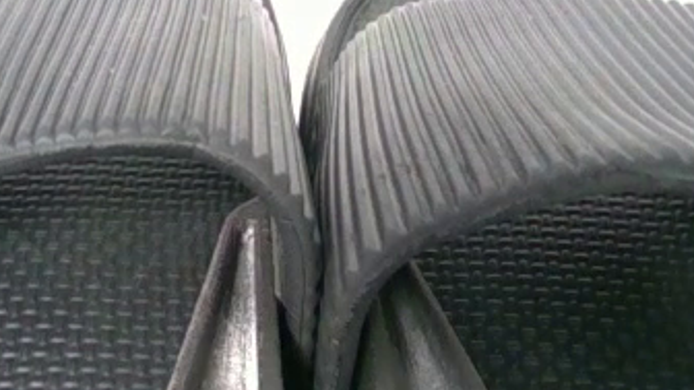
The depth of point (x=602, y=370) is 6.4 inches.
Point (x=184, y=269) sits 6.0 inches from the camera.
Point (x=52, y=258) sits 5.9 inches from the camera.
